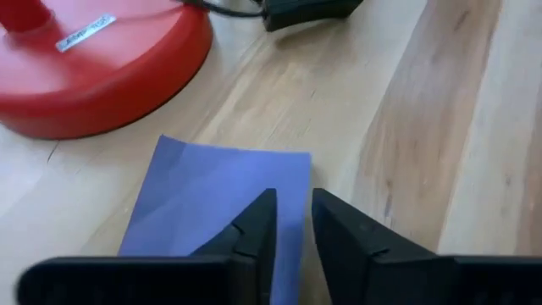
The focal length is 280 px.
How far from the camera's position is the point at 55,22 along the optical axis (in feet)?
0.501

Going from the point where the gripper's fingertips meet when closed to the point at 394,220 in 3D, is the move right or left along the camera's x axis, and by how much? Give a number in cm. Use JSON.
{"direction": "right", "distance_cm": 4.2}

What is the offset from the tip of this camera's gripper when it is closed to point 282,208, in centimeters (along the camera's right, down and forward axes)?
(-0.6, 0.4, 1.0)

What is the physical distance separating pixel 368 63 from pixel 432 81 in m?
0.036

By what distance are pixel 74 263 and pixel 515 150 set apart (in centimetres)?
17.0

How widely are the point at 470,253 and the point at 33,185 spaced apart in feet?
0.664

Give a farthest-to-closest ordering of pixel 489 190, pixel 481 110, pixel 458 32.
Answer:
pixel 458 32
pixel 481 110
pixel 489 190

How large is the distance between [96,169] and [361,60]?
0.158 metres

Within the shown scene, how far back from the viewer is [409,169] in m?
0.128

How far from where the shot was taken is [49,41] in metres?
0.146

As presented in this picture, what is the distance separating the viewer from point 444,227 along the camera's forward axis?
0.114m

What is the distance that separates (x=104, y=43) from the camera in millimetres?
142

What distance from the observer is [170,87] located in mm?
153

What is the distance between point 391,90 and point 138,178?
0.462ft

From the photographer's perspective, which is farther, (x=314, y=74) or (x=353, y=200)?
(x=314, y=74)

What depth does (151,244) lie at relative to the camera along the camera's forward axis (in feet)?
0.386

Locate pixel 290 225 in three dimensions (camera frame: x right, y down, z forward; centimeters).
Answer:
(0.7, 3.0, 11.6)

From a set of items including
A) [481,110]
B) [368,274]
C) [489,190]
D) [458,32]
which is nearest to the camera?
[368,274]

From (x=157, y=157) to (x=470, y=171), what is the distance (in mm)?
150

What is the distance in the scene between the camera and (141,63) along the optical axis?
0.138 meters

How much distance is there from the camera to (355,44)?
0.558 feet

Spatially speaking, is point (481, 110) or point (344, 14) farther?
point (344, 14)

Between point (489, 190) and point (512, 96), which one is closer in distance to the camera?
point (489, 190)

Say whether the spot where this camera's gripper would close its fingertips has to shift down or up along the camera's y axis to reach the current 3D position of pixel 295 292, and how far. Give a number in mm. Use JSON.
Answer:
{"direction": "down", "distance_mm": 33}

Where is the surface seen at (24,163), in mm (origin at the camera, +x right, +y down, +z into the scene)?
(-131, 5, 143)

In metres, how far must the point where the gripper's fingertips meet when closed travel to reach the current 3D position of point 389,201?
0.043

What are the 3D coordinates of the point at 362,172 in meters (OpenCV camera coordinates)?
(0.042, 0.008, 0.129)
